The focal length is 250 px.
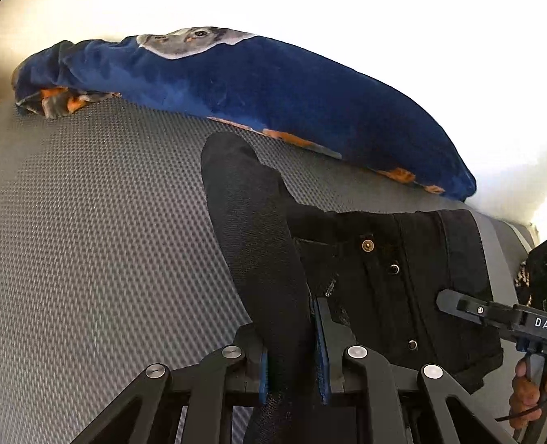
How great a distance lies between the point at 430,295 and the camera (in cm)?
15.9

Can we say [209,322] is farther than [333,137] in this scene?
No

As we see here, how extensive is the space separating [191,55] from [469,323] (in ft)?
1.144

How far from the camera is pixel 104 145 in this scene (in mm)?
213

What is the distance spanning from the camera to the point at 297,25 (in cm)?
25.0

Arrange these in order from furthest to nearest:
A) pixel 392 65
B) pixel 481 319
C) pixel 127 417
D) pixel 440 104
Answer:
pixel 440 104, pixel 392 65, pixel 481 319, pixel 127 417

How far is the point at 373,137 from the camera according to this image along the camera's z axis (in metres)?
0.288

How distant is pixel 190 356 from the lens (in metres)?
0.150

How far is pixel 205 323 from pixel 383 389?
140mm

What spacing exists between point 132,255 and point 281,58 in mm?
236

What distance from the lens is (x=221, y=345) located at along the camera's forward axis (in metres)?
0.162

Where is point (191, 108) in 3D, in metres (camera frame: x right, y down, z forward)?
(-0.090, -0.125, 0.245)

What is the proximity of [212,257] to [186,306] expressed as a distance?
0.046 metres

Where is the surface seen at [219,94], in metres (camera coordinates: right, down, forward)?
(-0.057, -0.132, 0.232)

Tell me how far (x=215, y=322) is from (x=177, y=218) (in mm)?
92

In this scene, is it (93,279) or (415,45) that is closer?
(93,279)

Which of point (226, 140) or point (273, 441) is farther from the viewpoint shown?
point (226, 140)

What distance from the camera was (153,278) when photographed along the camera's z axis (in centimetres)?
17.1

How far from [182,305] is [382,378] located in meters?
0.147

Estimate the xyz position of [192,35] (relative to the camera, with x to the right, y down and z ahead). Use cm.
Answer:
(-9.2, -20.3, 20.7)

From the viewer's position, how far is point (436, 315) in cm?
15.3

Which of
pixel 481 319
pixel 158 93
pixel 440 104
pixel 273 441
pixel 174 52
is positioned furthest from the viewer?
pixel 440 104

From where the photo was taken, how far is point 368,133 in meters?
0.284
